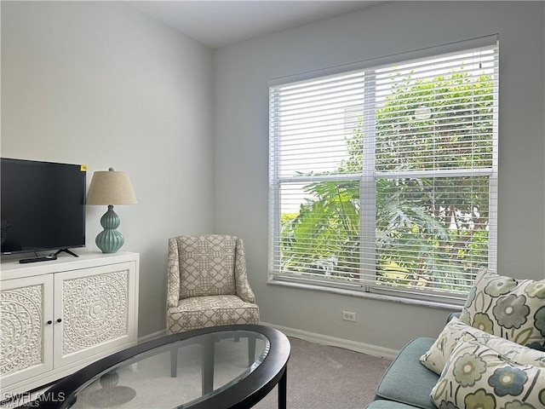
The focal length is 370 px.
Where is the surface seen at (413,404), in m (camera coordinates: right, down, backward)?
(0.53, 0.75, -1.38)

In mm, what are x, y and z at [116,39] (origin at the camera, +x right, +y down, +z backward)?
(-1228, -1295, -2904)

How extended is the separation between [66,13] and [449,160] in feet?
9.51

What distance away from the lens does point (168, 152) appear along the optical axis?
333 cm

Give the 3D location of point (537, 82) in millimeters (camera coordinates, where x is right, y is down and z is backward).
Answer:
(1698, -782, -2365)

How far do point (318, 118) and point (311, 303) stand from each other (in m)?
1.62

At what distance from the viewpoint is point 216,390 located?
143cm

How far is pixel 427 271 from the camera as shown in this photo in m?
2.75

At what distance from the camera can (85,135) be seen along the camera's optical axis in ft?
8.86

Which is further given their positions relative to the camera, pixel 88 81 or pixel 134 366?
pixel 88 81

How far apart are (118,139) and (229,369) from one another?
6.78 ft

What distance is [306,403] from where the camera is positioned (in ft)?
7.10

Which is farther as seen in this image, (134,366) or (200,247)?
(200,247)

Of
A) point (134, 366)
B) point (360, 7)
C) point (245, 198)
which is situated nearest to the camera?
point (134, 366)

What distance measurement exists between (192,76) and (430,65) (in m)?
2.13

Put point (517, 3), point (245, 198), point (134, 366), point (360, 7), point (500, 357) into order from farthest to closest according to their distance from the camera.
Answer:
point (245, 198)
point (360, 7)
point (517, 3)
point (134, 366)
point (500, 357)

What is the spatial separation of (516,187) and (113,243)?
2.78 metres

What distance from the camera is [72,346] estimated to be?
89.4 inches

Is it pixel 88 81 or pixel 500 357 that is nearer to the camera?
pixel 500 357

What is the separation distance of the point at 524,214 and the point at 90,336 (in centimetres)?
292

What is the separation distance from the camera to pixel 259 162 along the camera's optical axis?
3537mm

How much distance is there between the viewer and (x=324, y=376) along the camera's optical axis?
2.52 m

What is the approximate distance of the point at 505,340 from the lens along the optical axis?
1444 mm
